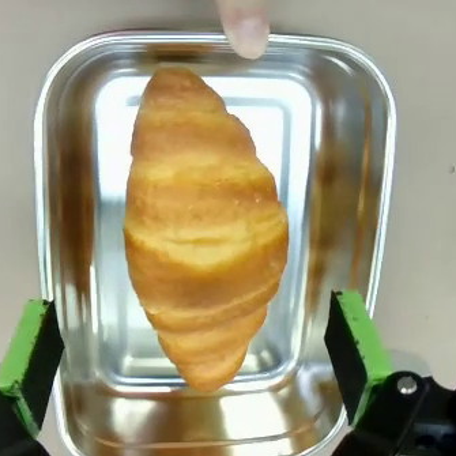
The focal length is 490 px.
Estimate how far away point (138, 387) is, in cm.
23.6
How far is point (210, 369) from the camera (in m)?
0.208
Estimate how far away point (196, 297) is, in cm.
18.3
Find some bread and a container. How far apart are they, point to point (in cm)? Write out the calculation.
Bread: at (206, 230), depth ~ 17.8 cm
Container: at (315, 108), depth ~ 21.2 cm
Difference across the image ~ 7.2 cm
Depth difference = 21.2 - 17.8 = 3.4 cm
Straight-line distance = sqrt(difference across the image**2 + depth difference**2) = sqrt(7.2**2 + 3.4**2) = 8.0 cm
